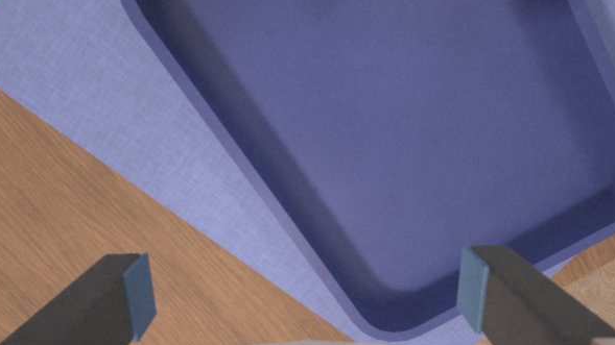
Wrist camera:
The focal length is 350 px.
sideways alignment to the tray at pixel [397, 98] - Right 6.1cm
the tray along-axis offset from fingertips - 12.9cm
Euclidean distance to the spot at pixel [494, 64] from fingertips - 19.2cm
the spot at pixel [299, 62] L-R distance from jaws - Left 0.3cm
remaining stroke from the gripper tips to the spot at pixel [299, 62] - 13.1cm
